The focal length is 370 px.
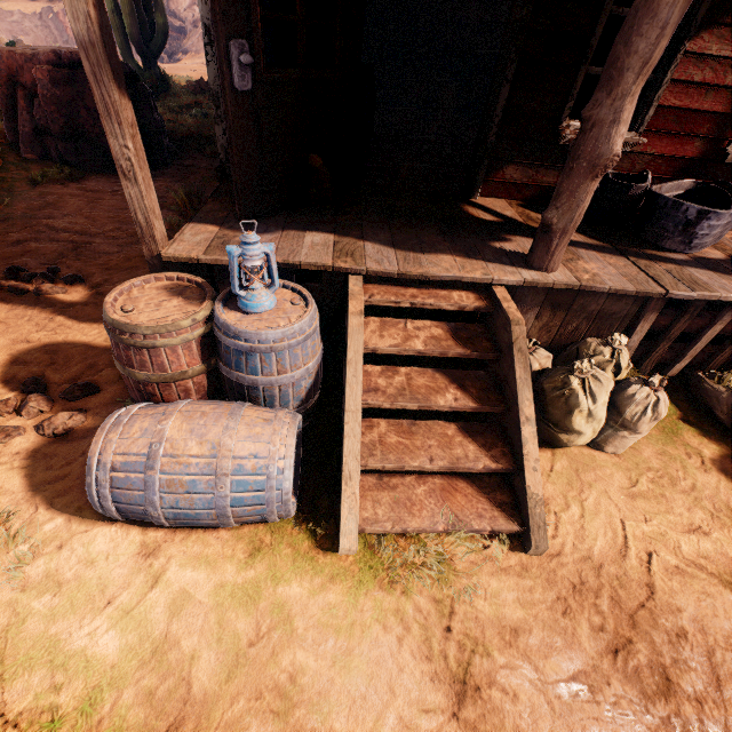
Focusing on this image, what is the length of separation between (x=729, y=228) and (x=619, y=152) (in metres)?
2.55

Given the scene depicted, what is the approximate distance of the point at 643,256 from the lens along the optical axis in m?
3.52

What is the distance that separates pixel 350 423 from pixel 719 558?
8.57 ft

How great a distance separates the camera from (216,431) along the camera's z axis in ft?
6.33

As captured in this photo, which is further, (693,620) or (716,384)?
(716,384)

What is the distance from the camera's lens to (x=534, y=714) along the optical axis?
1.72 metres

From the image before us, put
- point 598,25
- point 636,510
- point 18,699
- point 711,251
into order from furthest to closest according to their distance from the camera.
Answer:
point 711,251
point 598,25
point 636,510
point 18,699

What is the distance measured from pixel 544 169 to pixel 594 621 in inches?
170

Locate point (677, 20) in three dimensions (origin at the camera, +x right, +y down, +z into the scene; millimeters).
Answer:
(1696, -1883, 1992)

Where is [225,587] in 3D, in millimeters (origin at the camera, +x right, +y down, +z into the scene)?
(-729, 1152, 1905)

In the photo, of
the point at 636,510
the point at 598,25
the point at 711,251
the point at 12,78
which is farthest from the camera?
the point at 12,78

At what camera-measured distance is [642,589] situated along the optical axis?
2.22m

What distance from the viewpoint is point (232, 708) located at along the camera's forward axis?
1.56 m

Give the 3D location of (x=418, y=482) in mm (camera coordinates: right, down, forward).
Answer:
(344, 767, 2418)

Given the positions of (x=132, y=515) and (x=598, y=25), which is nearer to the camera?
(x=132, y=515)

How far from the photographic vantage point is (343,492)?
2.16 meters

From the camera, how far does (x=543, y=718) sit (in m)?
1.71

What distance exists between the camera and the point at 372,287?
2877 mm

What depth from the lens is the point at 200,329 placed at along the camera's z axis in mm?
2158

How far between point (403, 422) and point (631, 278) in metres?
2.40

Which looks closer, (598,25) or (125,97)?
(125,97)

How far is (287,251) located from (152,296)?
103 centimetres

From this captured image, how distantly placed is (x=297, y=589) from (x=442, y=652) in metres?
0.80
